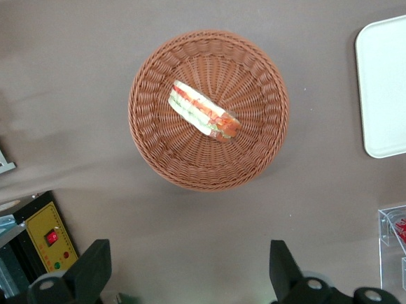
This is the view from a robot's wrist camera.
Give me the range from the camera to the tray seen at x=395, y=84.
I'd say 52.1 centimetres.
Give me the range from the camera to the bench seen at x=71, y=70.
I'd say 54.0 centimetres.
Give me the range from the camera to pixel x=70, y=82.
I'd say 54.6 centimetres.
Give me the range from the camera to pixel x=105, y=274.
I'd say 14.3 centimetres.
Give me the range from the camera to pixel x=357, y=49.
I'd say 50.7 centimetres.
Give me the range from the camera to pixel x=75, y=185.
I'd say 59.7 centimetres.
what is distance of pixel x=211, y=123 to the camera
That's 42.5 centimetres.
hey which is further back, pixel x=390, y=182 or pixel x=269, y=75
I think pixel x=390, y=182.
